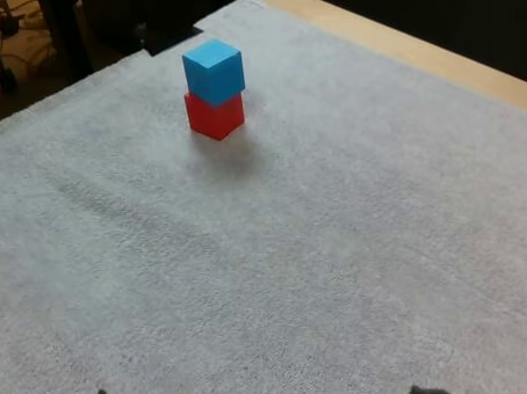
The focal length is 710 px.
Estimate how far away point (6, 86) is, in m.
2.17
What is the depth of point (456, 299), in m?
0.50
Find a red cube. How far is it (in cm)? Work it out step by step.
Pixel: (209, 121)
Edge pixels: (188, 116), (243, 117)
Span in pixels = √((243 − 188)² + (117 − 116)²) = 55 px
True span ≈ 5.4 cm
Distance = focal length × true span ÷ span in pixels = 710 × 5.4 ÷ 55 = 69.7 cm
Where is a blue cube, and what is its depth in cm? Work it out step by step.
Pixel: (215, 72)
Edge pixels: (208, 42), (221, 103)
Span in pixels = √((221 − 208)² + (103 − 42)²) = 62 px
True span ≈ 5.7 cm
Distance = focal length × true span ÷ span in pixels = 710 × 5.7 ÷ 62 = 65.3 cm
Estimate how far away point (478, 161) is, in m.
0.61
